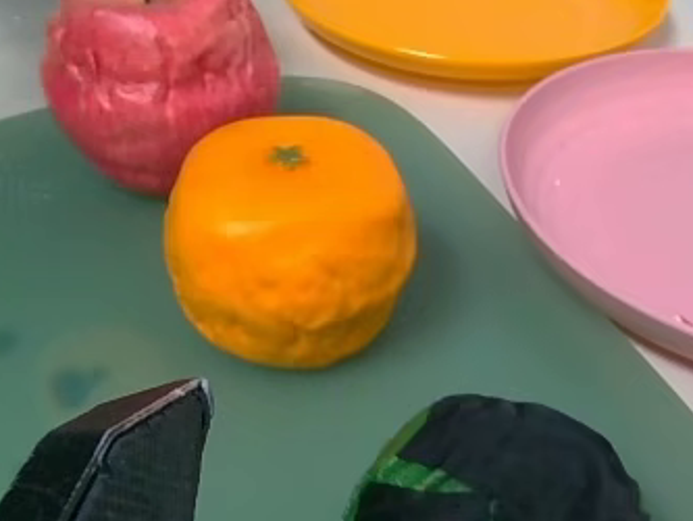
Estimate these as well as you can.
Question: Checking: how far is the point at x=194, y=422 from my camera right now?
Answer: 3.7 in.

Question: Which is nearest the camera out of the point at x=531, y=334 and the point at x=182, y=463?
Answer: The point at x=182, y=463.

Question: What distance is the point at x=65, y=503 from the camera at?
Answer: 2.6 in.

Question: What distance separates the point at x=92, y=288 from the camera?
Answer: 10.6 in.

